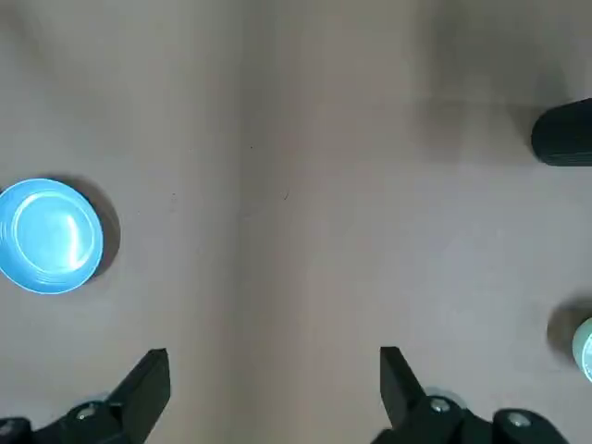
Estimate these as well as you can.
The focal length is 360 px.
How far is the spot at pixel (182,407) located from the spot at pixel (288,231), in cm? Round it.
39 cm
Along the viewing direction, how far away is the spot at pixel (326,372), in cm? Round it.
65 cm
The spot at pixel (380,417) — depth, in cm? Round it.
66 cm
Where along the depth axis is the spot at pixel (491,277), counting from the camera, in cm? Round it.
62 cm
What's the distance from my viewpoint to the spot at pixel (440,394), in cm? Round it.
65 cm
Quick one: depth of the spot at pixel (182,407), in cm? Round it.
67 cm
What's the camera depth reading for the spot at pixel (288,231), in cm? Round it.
62 cm
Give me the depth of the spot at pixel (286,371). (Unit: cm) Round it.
65 cm
